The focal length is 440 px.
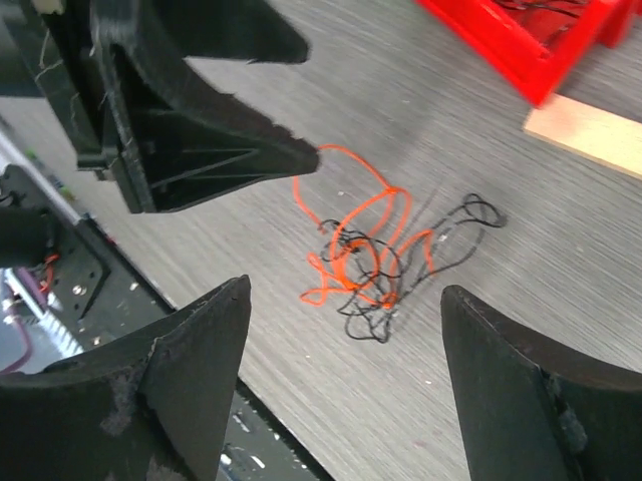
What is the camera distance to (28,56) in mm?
134

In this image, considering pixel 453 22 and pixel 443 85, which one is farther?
pixel 443 85

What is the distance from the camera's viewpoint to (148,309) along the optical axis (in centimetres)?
40.9

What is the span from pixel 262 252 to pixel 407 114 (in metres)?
0.153

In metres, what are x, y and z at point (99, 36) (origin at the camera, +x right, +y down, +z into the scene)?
(-0.055, -0.051, 0.112)

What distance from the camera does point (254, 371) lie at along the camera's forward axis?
1.156 feet

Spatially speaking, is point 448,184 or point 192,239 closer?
point 448,184

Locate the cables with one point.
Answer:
(377, 256)

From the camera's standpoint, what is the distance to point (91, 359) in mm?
83

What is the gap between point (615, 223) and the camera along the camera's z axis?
0.763 ft

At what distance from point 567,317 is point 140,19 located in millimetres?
252

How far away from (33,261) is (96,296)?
0.076 m

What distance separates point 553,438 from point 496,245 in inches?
8.45

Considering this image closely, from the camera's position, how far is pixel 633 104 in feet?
0.750

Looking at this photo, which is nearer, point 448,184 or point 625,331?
point 625,331

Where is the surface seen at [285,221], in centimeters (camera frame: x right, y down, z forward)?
(-2.7, -1.4, 34.0)

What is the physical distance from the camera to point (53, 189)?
1.588 ft

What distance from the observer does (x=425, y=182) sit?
0.286 metres
